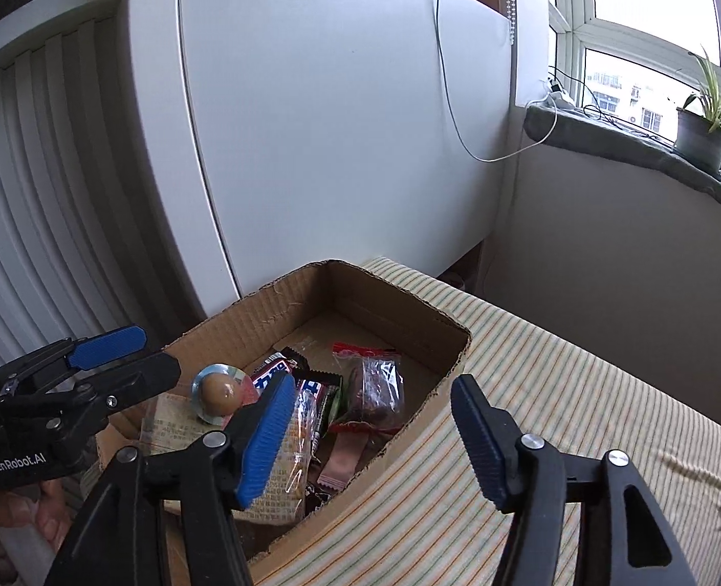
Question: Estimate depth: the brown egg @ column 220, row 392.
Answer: 6.6 in

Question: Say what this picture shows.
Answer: Black gripper jaws, some with blue pads, are beside an open cardboard box of packaged items on a striped fabric surface, with a window and a potted plant in the background.

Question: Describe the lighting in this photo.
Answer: Dim indoor daylight, with a bright window

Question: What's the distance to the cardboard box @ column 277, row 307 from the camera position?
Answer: 11.2 in

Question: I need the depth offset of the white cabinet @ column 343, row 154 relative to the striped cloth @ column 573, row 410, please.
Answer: 3.8 in

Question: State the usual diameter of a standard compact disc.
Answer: A standard compact disc is 12 centimetres across.

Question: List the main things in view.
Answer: Open cardboard box, packaged items, gripper jaws, striped fabric, white panel, window, potted plant, cable

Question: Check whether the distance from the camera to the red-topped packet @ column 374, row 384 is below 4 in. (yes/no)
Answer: no

